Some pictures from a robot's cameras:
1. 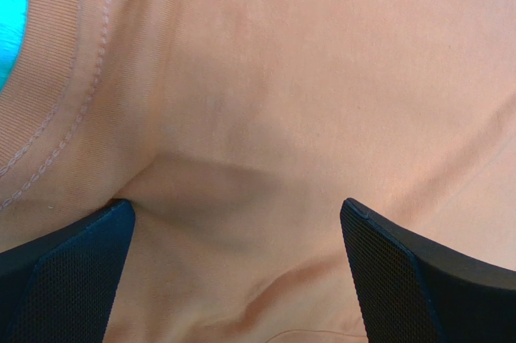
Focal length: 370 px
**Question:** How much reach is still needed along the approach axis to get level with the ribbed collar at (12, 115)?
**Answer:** About 1.4cm

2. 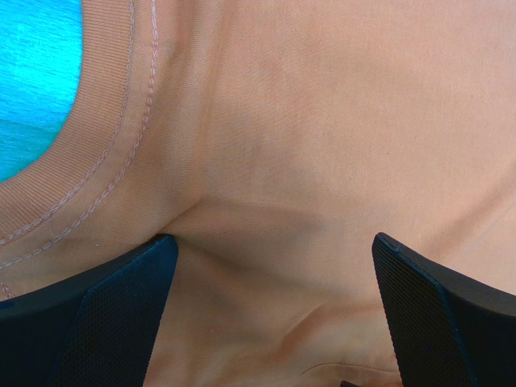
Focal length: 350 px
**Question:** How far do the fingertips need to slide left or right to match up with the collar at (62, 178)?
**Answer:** Left by 8.0cm

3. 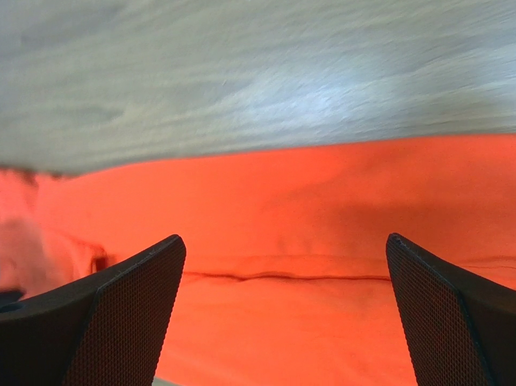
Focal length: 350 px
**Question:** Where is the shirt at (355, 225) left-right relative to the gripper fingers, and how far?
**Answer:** Right by 4.3cm

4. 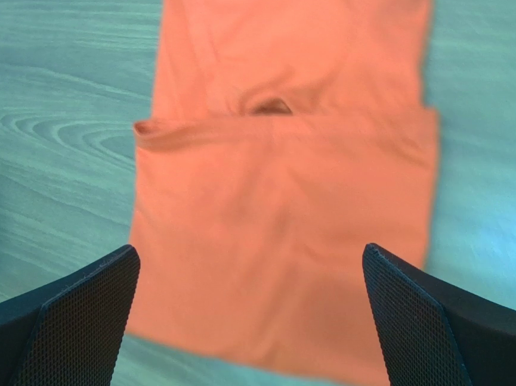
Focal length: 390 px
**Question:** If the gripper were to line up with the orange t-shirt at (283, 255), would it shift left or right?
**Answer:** Right

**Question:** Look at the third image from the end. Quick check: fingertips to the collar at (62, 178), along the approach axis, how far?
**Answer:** About 1.0cm

